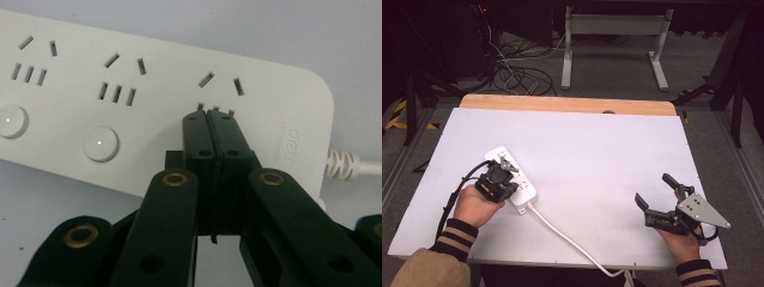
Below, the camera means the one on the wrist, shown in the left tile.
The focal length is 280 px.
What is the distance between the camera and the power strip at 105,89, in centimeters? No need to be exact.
About 13 cm
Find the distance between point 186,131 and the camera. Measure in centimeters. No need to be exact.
About 9 cm
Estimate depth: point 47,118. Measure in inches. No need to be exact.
About 5 in
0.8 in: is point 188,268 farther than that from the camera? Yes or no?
Yes
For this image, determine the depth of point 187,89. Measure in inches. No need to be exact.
About 5 in
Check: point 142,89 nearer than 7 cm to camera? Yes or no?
No
